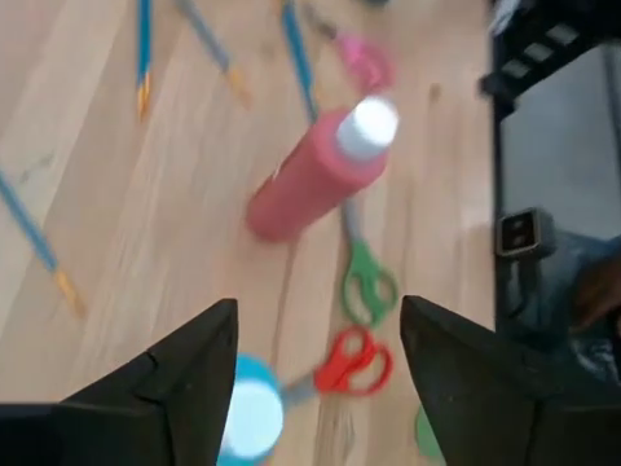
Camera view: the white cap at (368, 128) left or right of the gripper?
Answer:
right
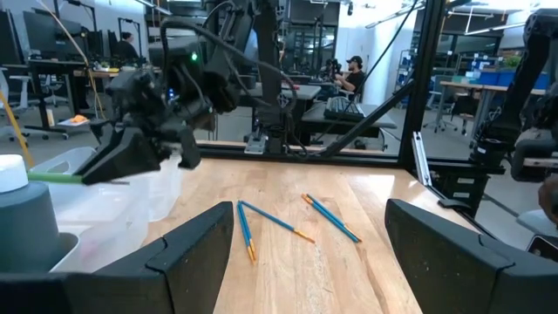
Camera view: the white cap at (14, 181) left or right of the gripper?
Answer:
left
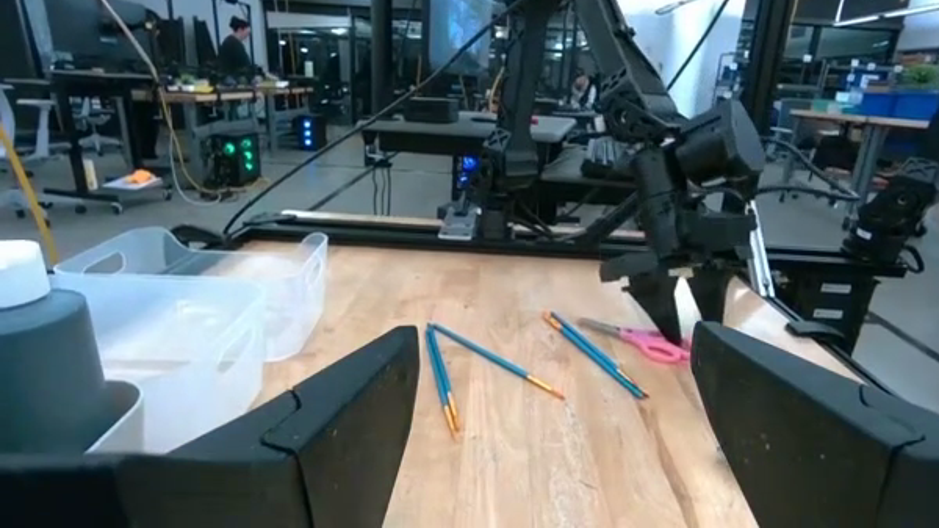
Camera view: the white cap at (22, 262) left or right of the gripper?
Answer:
left
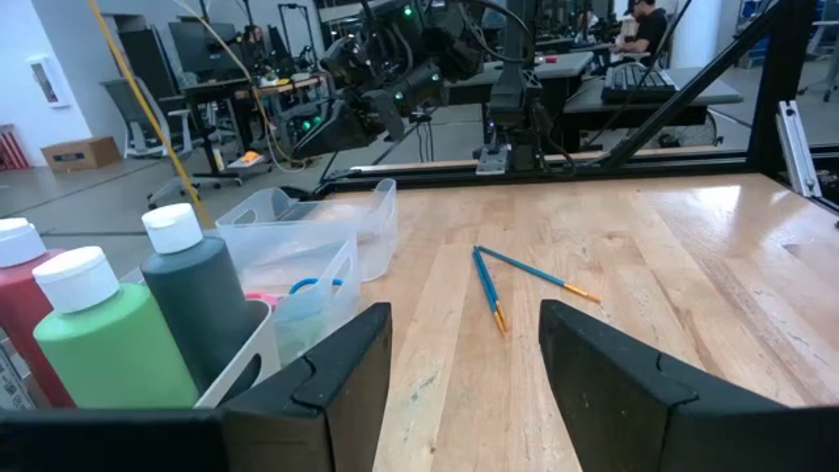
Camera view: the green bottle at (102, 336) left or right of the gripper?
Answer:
left
